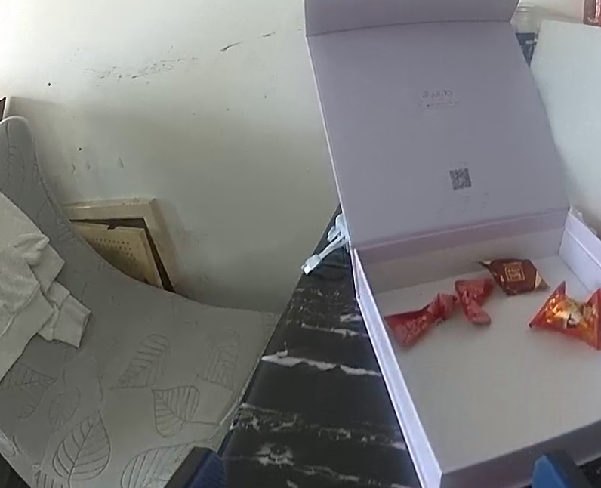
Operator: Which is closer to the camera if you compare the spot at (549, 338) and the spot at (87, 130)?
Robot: the spot at (549, 338)
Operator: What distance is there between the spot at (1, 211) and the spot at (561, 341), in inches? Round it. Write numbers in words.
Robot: thirty-five inches
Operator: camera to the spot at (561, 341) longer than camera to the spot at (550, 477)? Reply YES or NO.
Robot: YES
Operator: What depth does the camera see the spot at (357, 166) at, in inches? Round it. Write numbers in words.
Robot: sixteen inches
